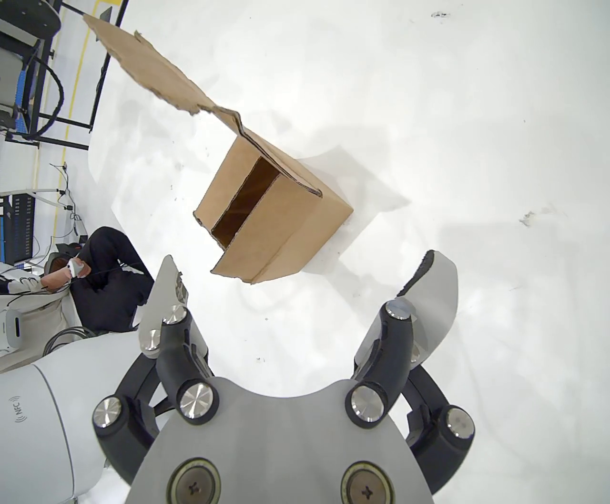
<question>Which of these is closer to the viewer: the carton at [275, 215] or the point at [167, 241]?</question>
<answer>The carton at [275, 215].</answer>
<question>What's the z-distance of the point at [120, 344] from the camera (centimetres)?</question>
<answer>Somewhere near 39.6 centimetres.</answer>
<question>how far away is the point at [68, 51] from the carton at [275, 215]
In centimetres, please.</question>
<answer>Best guess: 367.8 centimetres.</answer>
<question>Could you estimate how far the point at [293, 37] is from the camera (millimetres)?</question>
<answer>Depth: 219 millimetres.</answer>
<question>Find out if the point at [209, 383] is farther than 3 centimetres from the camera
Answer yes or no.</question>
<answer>yes</answer>
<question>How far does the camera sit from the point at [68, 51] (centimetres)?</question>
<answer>About 215.1 centimetres.</answer>
